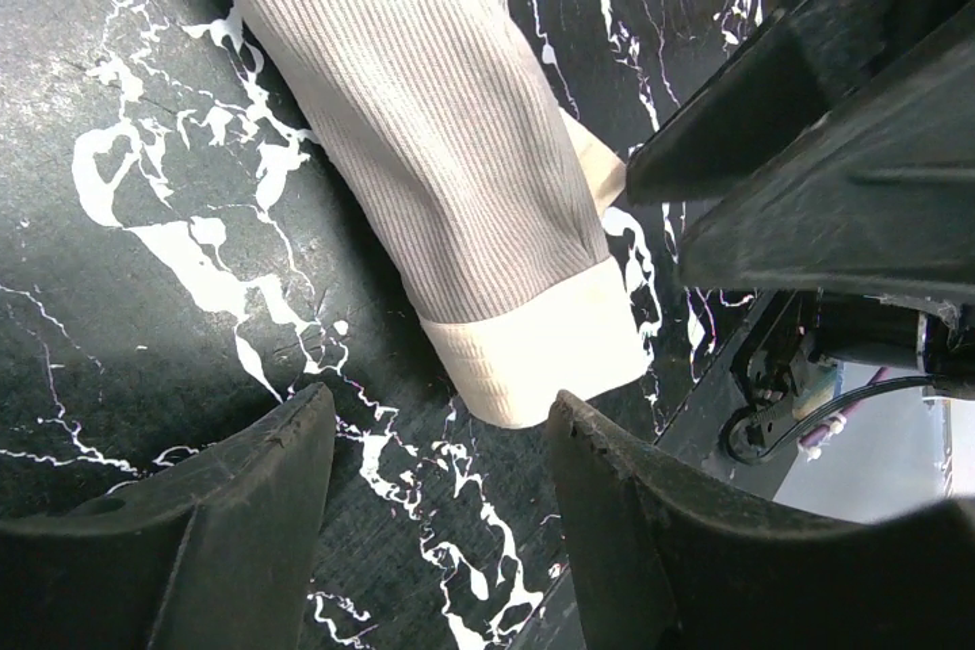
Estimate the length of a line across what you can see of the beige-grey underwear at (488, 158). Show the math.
Physical size ≈ 5.7 cm
Edges: (371, 227), (565, 114)
Apparent size = √((565 − 371)² + (227 − 114)²) = 225 px
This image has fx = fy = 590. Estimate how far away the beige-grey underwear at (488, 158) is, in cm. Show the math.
Depth = focal length × physical size ÷ apparent size = 590 × 5.7 ÷ 225 = 14.9 cm
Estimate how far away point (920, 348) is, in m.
0.317
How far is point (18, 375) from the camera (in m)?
0.118
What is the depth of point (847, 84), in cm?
14.9
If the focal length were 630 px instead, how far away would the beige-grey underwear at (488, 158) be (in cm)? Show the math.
Depth = focal length × physical size ÷ apparent size = 630 × 5.7 ÷ 225 = 16.0 cm
